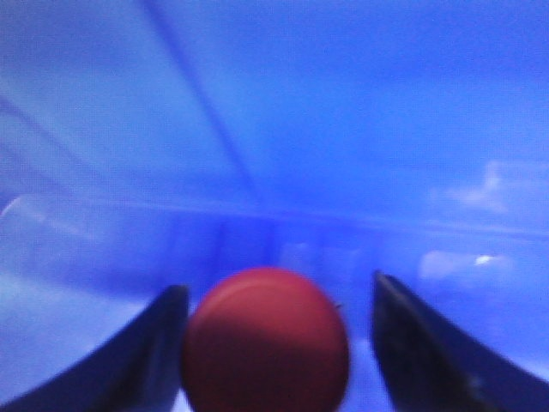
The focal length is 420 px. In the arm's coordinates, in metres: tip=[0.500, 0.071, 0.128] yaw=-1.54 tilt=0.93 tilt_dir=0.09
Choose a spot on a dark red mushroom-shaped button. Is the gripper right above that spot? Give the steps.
Dark red mushroom-shaped button: pixel (266, 347)
Going straight down, the gripper lands at: (282, 312)
Offset right in the picture ≈ -0.002 m
Offset up in the picture ≈ -0.013 m
Picture right, in the arm's axes = (cos(yaw), sin(yaw)) = (cos(-1.54), sin(-1.54)) = (0.031, -1.000)
Picture up, in the arm's axes = (-sin(yaw), cos(yaw)) = (1.000, 0.031)
Move = offset right × picture right + offset up × picture up = -0.002 × (0.031, -1.000) + (-0.013) × (1.000, 0.031) = (-0.013, 0.002) m
New position = tip + move = (0.500, 0.071) + (-0.013, 0.002) = (0.487, 0.073) m
Length of the move = √((-0.013)² + 0.002²) = 0.013 m
Lined up (within 0.02 m)? 0.013 < 0.02, so yes
